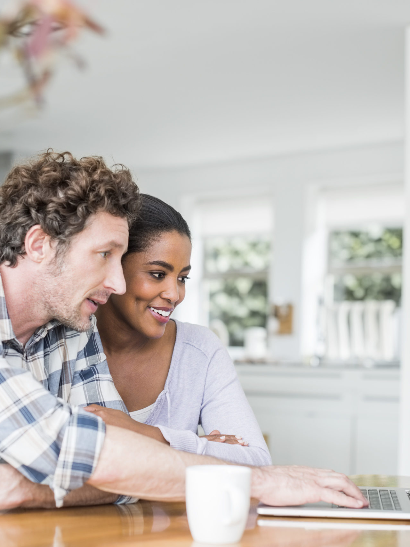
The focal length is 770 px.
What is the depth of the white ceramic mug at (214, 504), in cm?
96.8
